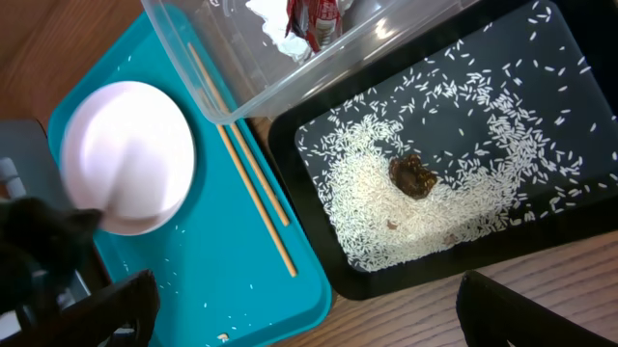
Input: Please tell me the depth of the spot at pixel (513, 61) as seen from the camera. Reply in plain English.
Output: The picture puts the spot at pixel (513, 61) at a depth of 10.0 in.
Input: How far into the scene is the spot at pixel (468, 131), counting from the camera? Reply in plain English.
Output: Relative to the camera, the spot at pixel (468, 131) sits at a depth of 10.7 in.
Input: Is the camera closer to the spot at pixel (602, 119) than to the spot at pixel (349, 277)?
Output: Yes.
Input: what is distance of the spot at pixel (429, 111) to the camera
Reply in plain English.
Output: The spot at pixel (429, 111) appears at a camera distance of 11.1 in.
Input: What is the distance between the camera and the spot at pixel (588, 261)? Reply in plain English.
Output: The spot at pixel (588, 261) sits 9.9 in from the camera.
